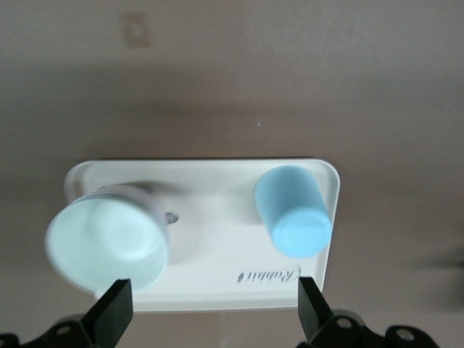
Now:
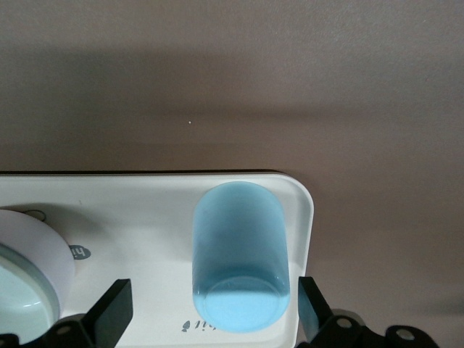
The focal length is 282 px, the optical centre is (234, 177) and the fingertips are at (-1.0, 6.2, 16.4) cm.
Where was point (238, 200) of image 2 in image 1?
[290, 175]
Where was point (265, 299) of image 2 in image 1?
[317, 231]
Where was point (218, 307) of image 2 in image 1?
[288, 237]
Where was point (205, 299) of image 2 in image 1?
[280, 232]
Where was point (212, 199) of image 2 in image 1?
[272, 176]
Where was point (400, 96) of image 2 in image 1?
[401, 101]
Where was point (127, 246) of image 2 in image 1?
[206, 213]
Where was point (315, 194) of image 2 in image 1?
[341, 173]
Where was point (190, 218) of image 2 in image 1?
[252, 192]
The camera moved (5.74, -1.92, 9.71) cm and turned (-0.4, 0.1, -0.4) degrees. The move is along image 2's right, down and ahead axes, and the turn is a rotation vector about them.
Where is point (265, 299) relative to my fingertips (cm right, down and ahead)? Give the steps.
Match in image 1: (317, 231)
Lens distortion: small
Without the rotation = (317, 231) rotated by (0.4, -0.1, 0.4) degrees = (316, 230)
Parallax in y = 230 − 299 = -69 px
Pixels from centre = 230 − 177 = 53 px
Depth = (focal length × move down − pixels from centre × move ahead) / parallax = (282 × (-1.92) − 53 × 9.71) / (-69) = (-541.44 − 514.63) / (-69) = -1056.07 / (-69) = 15.3 cm
Right of the camera = (x − centre x) × depth / focal length = (265 − 234) × 15.3 / 282 = 1.7 cm
Down from the camera = (y − centre y) × depth / focal length = (299 − 177) × 15.3 / 282 = 6.6 cm
Offset = (right, down, depth) − fingertips = (1.7, 6.6, 15.3) − (-1.0, 6.2, 16.4) = (2.7, 0.4, -1.1) cm
Between the fingers? maybe
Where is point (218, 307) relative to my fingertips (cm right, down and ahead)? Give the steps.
Match in image 1: (288, 237)
Lens distortion: small
Without the rotation = (288, 237) rotated by (0.4, -0.1, 0.4) degrees = (287, 235)
Parallax in y = 235 − 307 = -72 px
Pixels from centre = 235 − 177 = 58 px
Depth = (focal length × move down − pixels from centre × move ahead) / parallax = (282 × (-1.92) − 58 × 9.71) / (-72) = (-541.44 − 563.18) / (-72) = -1104.62 / (-72) = 15.3 cm
Right of the camera = (x − centre x) × depth / focal length = (218 − 234) × 15.3 / 282 = -0.9 cm
Down from the camera = (y − centre y) × depth / focal length = (307 − 177) × 15.3 / 282 = 7.1 cm
Offset = (right, down, depth) − fingertips = (-0.9, 7.1, 15.3) − (-1.0, 6.2, 16.4) = (0.1, 0.9, -1.1) cm
Between the fingers? yes
